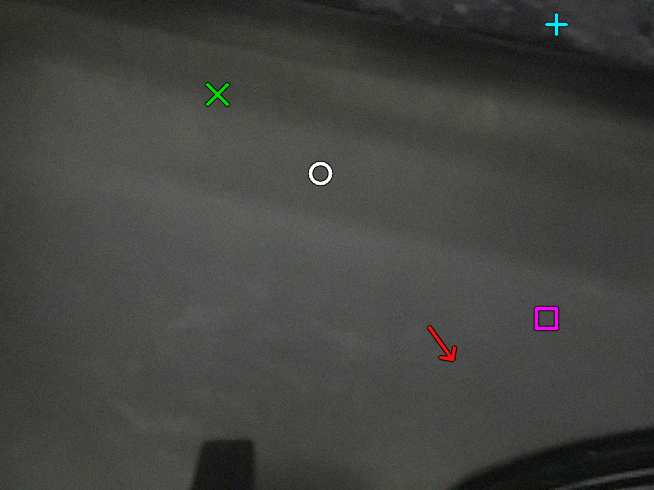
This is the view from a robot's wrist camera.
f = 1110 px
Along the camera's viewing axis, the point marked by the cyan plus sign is 28.2 centimeters out.
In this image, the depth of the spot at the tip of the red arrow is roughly 43.7 centimeters.
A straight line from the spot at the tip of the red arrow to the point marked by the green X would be 13.9 centimeters long.
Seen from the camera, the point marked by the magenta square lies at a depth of 42.7 centimeters.
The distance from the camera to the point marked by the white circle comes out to 44.1 centimeters.
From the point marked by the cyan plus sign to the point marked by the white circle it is 17.2 centimeters.
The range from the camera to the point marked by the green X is 44.5 centimeters.
